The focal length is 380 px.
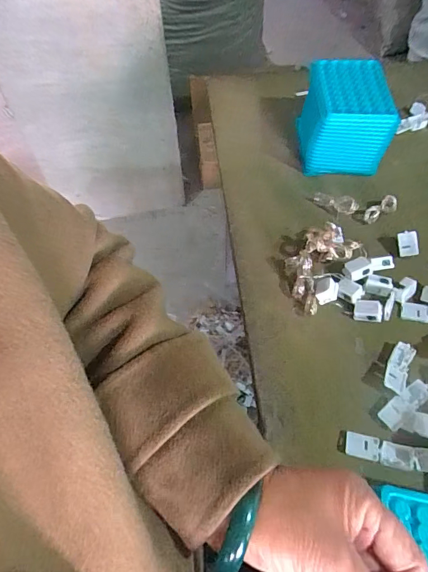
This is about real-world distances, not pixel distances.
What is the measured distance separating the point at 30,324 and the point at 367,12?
8.219ft

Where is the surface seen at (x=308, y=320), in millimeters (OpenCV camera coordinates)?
(99, 37, 402)

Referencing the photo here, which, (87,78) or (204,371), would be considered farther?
(87,78)

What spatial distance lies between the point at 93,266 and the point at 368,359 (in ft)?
0.894

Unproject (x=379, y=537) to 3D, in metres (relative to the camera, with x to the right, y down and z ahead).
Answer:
(0.089, 0.135, 0.206)

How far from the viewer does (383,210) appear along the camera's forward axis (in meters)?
0.463

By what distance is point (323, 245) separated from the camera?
410mm

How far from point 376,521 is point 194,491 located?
100 millimetres

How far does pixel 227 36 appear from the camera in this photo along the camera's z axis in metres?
1.316

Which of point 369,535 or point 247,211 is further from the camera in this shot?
point 247,211

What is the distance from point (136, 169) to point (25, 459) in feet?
3.788

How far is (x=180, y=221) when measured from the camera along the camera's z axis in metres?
1.353

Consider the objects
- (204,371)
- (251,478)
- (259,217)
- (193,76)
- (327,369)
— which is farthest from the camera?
(193,76)

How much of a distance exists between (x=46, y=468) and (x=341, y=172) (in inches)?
18.61

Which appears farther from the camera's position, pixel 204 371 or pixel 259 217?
pixel 259 217

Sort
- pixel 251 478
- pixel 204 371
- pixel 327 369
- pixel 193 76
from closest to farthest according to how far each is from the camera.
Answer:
pixel 251 478 < pixel 204 371 < pixel 327 369 < pixel 193 76

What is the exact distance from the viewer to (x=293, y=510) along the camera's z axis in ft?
0.643

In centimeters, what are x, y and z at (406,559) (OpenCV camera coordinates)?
(10.1, 14.4, 20.1)

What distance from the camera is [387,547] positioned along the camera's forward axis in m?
0.204

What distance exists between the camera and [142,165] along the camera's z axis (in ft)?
3.918

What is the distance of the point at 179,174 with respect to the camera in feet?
4.059

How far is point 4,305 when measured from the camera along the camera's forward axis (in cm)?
14.1

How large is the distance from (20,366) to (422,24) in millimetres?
1892
